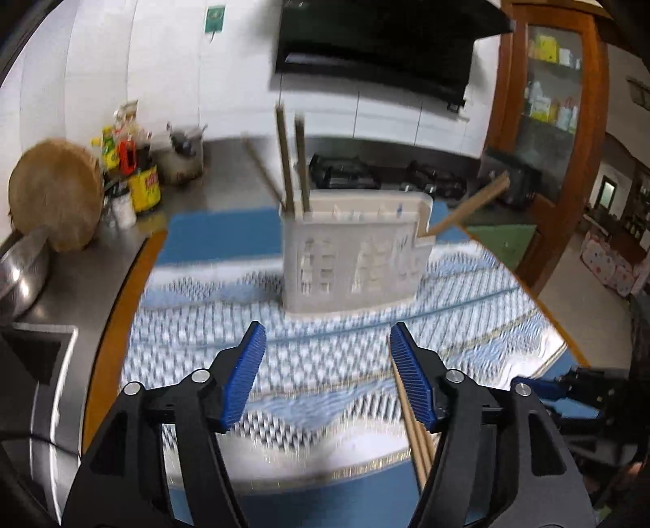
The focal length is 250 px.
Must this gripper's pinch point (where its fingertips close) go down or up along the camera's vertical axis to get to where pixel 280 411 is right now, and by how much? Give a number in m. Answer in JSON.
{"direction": "down", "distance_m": 0.114}

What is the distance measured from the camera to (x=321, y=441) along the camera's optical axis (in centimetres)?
19.5

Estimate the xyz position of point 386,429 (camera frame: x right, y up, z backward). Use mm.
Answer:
(59, -169, -207)

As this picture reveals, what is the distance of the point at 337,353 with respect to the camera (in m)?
0.280

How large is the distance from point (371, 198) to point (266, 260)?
205 millimetres

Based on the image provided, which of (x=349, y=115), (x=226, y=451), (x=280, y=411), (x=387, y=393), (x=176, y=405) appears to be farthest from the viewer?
(x=349, y=115)

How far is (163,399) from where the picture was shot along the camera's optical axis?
0.062 metres

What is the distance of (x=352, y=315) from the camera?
32.5 centimetres

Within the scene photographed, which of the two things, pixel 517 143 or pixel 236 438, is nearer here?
pixel 236 438

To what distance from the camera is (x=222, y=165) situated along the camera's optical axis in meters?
0.901

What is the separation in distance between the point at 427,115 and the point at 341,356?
1.190 m

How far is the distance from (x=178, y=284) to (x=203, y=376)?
32.5 centimetres

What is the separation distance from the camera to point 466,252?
47.9 centimetres

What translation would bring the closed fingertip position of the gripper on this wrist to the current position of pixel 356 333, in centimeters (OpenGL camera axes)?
(3.7, -5.5, -17.6)

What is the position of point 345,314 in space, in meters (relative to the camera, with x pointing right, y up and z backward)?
(0.023, -0.068, -0.323)

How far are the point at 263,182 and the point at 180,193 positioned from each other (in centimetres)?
27.4

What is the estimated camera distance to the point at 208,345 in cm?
26.2

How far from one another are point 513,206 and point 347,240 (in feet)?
3.516

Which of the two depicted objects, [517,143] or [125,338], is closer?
[125,338]

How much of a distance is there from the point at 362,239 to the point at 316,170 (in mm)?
656

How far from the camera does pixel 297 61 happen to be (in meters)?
0.701

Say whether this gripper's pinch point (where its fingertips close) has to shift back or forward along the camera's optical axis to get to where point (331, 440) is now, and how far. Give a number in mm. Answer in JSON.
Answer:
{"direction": "forward", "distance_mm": 66}

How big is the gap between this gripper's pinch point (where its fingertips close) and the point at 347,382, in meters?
0.156

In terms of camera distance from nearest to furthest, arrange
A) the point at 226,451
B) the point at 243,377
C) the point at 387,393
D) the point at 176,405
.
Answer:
1. the point at 176,405
2. the point at 243,377
3. the point at 226,451
4. the point at 387,393

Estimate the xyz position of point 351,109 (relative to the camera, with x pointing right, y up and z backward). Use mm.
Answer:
(99, 648, -920)

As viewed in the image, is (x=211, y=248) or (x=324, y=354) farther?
(x=211, y=248)

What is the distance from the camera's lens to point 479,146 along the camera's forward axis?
1.161 meters
